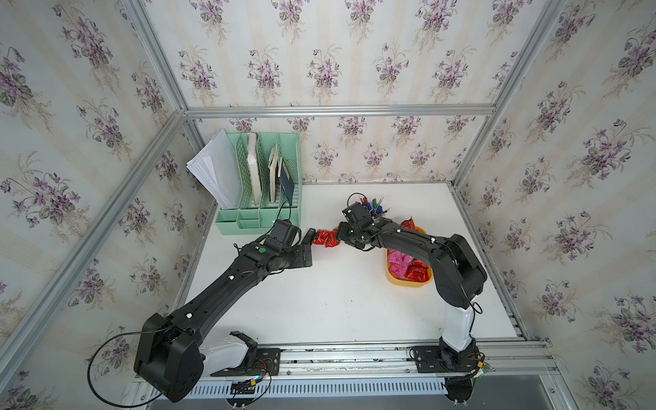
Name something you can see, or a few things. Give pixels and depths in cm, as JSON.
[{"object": "green desk file organizer", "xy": [269, 168], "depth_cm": 99.9}, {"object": "tan worn-edge book", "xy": [272, 165], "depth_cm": 100.4}, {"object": "dark blue book", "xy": [285, 179], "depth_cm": 112.7}]
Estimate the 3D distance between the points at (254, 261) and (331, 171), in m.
0.767
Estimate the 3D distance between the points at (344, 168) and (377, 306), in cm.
65.2
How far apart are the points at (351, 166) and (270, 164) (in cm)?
40.3
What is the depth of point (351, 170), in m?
1.232
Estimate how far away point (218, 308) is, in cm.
45.6
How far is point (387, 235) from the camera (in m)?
0.646
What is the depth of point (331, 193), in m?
1.254
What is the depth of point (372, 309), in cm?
85.4
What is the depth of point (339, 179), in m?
1.268
